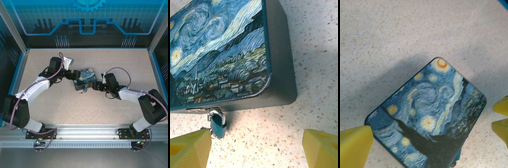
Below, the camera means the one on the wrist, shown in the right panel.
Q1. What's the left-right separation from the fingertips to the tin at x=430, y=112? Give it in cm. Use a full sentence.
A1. I need to move sideways to line up with the tin at x=430, y=112, and the move is 1.3 centimeters to the left.

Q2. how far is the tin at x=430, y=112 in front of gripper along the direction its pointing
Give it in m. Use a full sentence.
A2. In the gripper's forward direction, the gap from the tips to the tin at x=430, y=112 measures 0.098 meters.

